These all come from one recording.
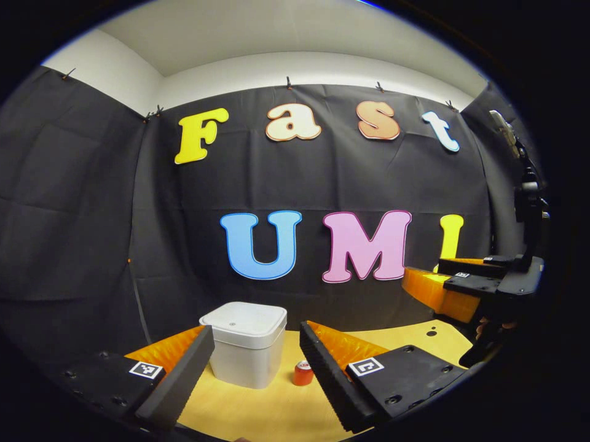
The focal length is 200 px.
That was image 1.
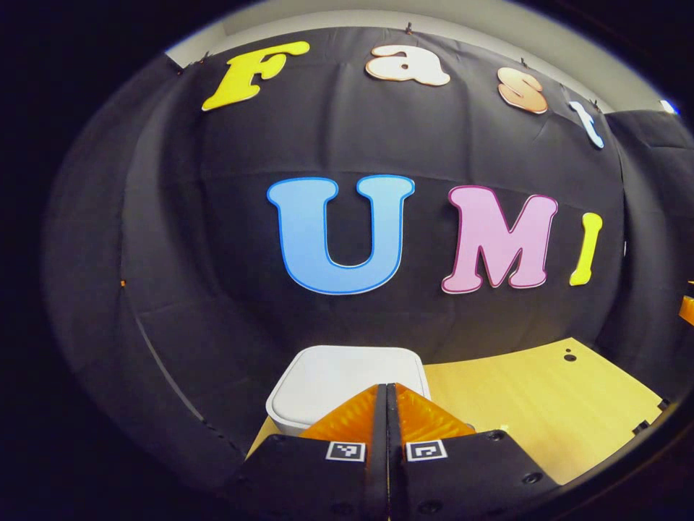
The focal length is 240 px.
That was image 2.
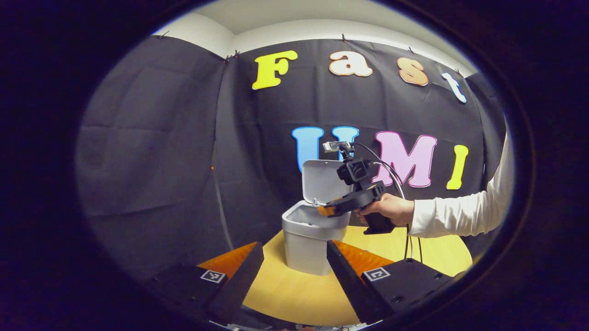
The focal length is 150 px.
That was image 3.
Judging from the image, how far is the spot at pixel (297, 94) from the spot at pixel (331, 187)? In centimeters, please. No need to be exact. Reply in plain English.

That's roughly 56 cm.

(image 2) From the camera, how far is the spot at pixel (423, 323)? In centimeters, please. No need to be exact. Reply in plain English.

Looks like 60 cm.

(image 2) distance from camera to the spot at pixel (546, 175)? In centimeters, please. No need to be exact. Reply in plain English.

Depth: 44 cm.

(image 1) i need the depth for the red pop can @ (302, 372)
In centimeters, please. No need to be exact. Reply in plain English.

I'd say 40 cm.

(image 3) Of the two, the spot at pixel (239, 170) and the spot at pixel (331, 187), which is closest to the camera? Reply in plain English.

the spot at pixel (331, 187)

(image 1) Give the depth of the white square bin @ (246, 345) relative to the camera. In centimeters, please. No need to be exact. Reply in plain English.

Roughly 37 cm.

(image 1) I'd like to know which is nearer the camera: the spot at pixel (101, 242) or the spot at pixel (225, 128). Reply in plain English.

The spot at pixel (101, 242) is the nearer one.

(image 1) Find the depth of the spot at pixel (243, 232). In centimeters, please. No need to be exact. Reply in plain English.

79 cm.

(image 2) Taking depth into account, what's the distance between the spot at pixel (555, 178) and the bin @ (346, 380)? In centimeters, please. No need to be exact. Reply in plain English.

roughly 80 cm

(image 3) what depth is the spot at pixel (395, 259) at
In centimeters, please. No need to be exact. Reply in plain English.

I'd estimate 45 cm.

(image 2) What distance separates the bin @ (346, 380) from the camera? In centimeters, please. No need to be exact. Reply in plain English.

29 cm or so.

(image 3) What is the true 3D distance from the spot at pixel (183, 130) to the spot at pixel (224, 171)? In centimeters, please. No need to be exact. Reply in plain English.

Roughly 37 cm.

